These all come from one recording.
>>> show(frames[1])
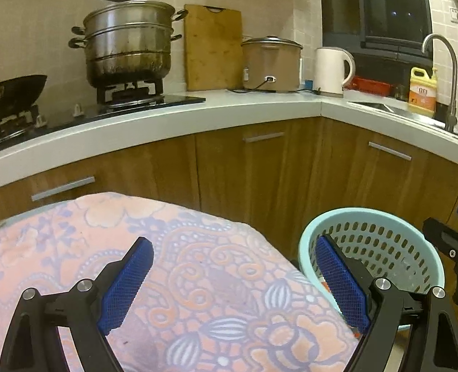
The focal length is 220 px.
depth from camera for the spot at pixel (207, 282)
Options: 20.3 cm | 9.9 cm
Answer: 20.3 cm
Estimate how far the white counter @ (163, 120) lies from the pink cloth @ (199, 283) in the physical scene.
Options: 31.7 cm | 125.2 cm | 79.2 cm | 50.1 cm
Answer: 31.7 cm
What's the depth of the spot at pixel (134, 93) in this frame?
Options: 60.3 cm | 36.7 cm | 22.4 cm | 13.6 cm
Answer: 60.3 cm
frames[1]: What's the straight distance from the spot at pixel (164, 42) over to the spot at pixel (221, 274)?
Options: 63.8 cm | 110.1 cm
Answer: 63.8 cm
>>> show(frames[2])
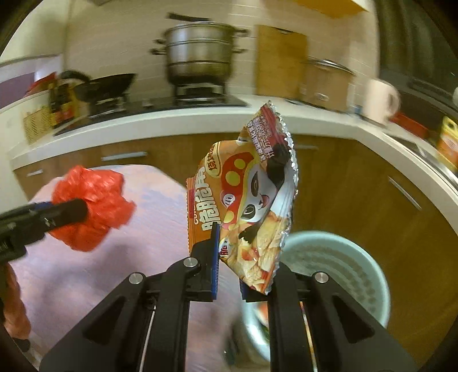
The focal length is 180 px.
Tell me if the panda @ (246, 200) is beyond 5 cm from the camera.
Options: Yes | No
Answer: Yes
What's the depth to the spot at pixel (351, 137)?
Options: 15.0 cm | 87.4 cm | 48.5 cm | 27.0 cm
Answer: 48.5 cm
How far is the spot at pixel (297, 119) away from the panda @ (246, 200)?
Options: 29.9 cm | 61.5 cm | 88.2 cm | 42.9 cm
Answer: 42.9 cm
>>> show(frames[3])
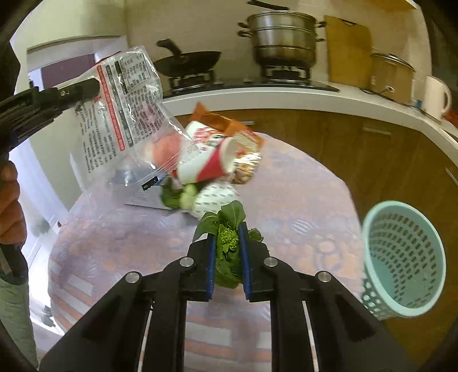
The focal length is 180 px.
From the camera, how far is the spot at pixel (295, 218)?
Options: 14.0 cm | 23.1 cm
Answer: 23.1 cm
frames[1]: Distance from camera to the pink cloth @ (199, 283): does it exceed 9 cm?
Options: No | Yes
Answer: Yes
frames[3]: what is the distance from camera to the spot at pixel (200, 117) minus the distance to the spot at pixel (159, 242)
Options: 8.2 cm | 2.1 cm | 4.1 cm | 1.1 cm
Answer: 8.2 cm
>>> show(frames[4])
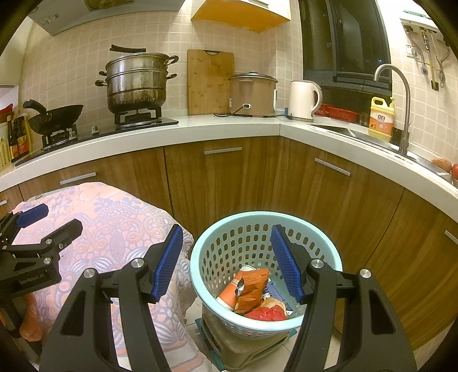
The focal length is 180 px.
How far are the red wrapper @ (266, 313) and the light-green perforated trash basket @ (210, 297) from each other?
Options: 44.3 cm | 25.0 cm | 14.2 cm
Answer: 14.2 cm
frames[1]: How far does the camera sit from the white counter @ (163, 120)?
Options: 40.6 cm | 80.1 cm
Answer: 40.6 cm
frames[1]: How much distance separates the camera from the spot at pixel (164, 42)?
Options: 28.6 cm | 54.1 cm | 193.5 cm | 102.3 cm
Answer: 54.1 cm
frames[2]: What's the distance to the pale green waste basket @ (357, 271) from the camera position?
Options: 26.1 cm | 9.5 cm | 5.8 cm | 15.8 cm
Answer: 26.1 cm
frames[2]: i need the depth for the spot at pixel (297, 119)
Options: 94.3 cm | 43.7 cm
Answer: 43.7 cm
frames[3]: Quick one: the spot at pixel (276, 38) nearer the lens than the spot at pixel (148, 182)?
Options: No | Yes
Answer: No
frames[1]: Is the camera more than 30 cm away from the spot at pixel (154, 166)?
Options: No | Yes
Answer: Yes
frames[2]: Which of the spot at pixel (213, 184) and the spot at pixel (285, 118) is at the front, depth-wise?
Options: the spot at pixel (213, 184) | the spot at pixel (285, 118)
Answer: the spot at pixel (213, 184)
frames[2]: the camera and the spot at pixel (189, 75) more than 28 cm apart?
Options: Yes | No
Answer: Yes
